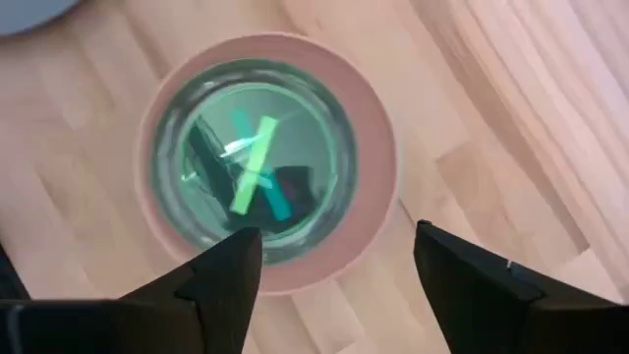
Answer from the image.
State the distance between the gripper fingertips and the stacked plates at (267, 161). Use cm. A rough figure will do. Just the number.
16
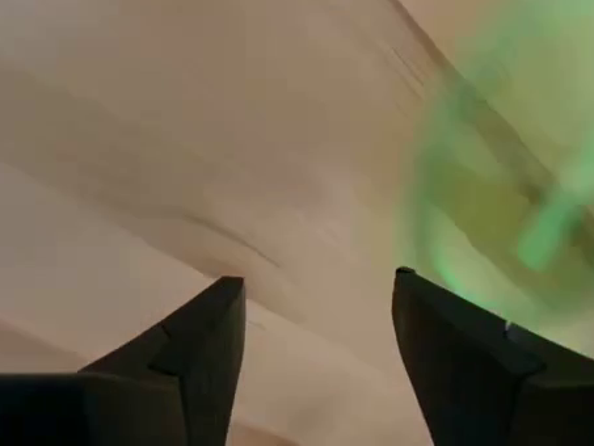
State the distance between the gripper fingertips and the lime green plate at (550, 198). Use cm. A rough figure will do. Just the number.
10
